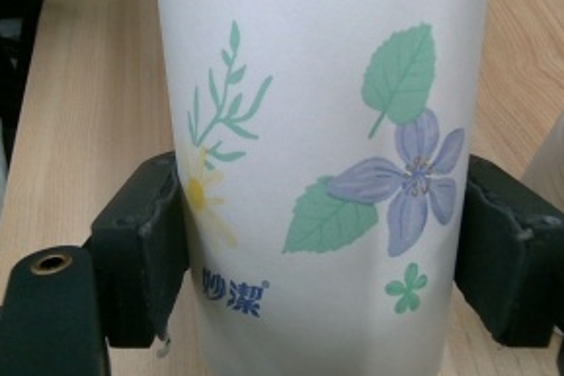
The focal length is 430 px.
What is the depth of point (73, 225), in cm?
21.7
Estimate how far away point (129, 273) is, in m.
0.067
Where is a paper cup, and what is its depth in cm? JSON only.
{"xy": [322, 16], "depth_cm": 5.9}
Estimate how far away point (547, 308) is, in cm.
6.9
